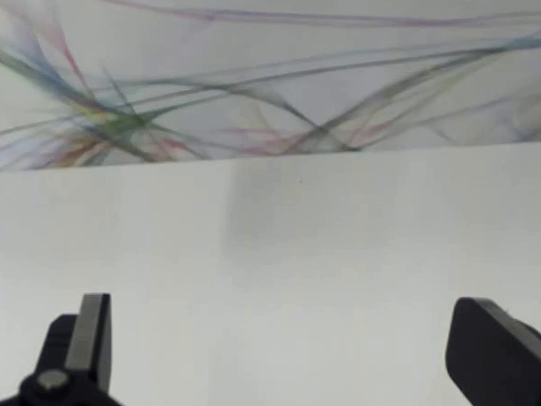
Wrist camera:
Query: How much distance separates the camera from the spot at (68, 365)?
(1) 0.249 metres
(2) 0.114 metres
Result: (2) 0.114 metres
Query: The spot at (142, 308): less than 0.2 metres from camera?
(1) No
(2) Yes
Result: (1) No
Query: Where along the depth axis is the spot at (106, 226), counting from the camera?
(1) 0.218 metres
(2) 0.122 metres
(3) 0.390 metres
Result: (1) 0.218 metres
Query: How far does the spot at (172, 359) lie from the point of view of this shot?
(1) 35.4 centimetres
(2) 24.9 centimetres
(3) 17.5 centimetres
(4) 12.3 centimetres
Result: (2) 24.9 centimetres
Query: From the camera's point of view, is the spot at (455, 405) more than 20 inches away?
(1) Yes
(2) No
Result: (2) No
